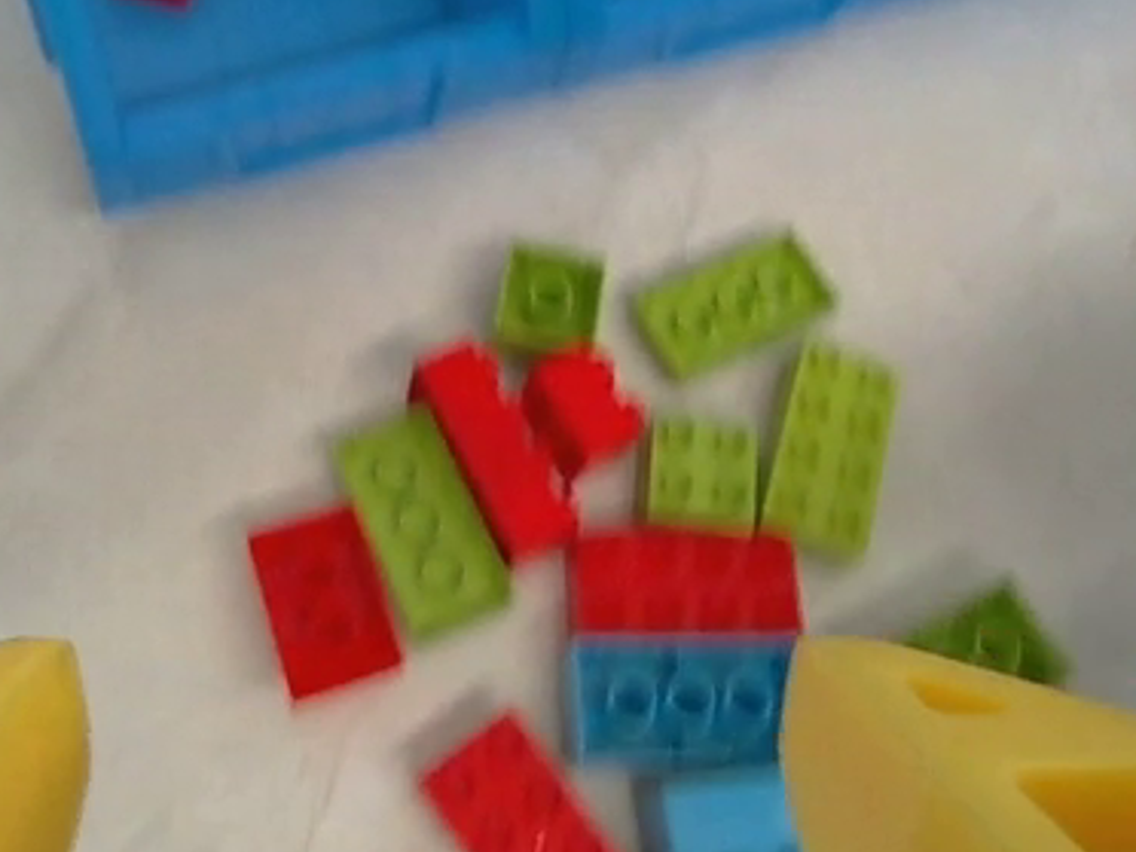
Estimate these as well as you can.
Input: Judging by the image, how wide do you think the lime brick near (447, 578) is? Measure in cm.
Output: 3 centimeters
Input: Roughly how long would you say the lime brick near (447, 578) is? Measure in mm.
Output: Best guess, 62 millimeters.
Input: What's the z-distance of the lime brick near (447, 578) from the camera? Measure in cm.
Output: The camera is 34 centimeters from the lime brick near (447, 578).
